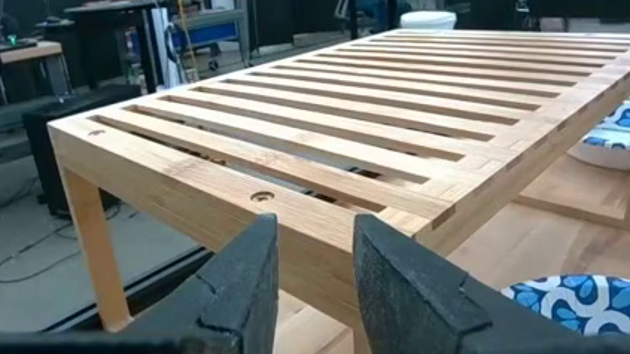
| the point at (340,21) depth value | 503.1 cm. |
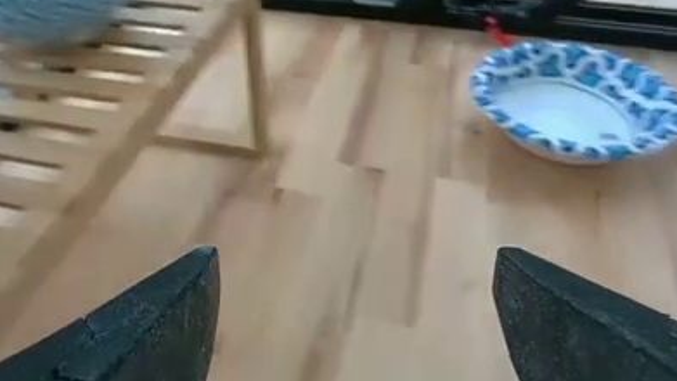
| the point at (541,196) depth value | 47.9 cm. |
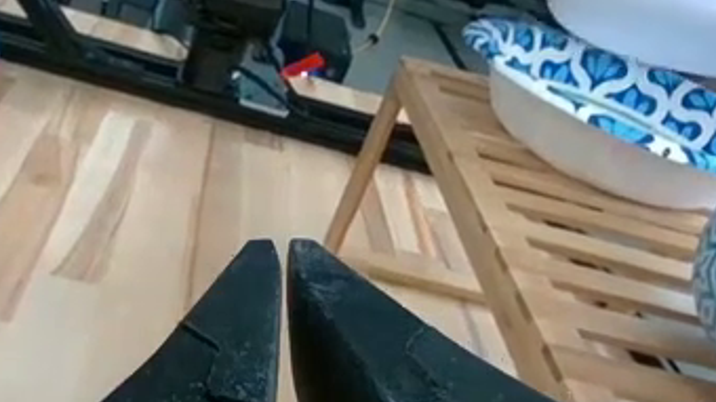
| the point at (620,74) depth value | 47.0 cm. |
